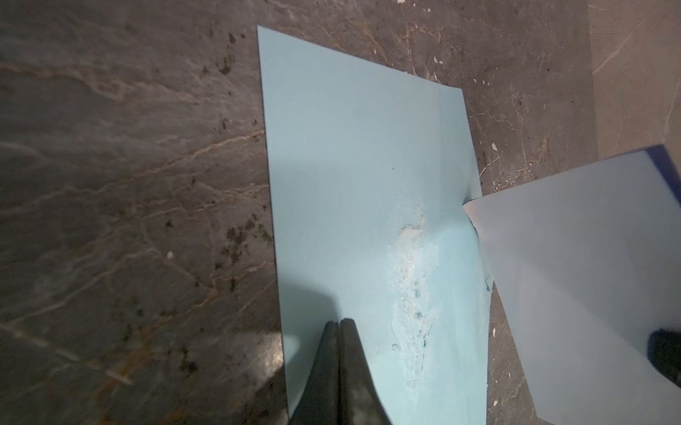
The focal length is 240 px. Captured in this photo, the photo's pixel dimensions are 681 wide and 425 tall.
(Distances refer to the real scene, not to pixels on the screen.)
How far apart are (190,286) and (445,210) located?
0.427 feet

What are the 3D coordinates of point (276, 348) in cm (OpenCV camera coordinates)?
(-2.3, 4.9, 8.5)

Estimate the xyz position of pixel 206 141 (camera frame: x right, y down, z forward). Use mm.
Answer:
(-42, -18, 75)

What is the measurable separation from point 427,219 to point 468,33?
134 mm

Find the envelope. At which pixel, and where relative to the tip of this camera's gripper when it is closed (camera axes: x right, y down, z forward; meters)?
(350, 158), offset (0.005, -0.069, 0.011)

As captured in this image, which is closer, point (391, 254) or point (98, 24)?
point (98, 24)

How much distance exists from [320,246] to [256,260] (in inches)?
0.98

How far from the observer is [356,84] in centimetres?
10.9

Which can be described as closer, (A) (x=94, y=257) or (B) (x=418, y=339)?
(A) (x=94, y=257)

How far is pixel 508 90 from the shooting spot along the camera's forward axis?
0.206m

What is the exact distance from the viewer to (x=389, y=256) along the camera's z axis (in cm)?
11.6

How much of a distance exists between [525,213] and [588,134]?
1.297 feet

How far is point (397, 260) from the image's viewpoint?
119 mm

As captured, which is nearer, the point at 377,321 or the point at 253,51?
the point at 253,51

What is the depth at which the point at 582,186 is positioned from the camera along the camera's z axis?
0.104m

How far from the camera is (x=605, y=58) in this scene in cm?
42.6

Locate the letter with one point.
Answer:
(590, 275)

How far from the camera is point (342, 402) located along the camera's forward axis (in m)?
0.065

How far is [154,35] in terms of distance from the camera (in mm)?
69
